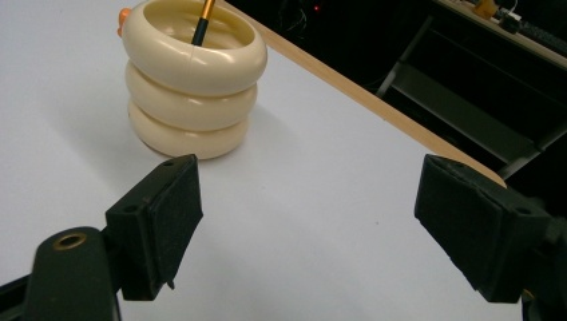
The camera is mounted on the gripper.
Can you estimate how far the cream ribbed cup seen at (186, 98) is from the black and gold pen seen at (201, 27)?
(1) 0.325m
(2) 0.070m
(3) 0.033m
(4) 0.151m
(2)
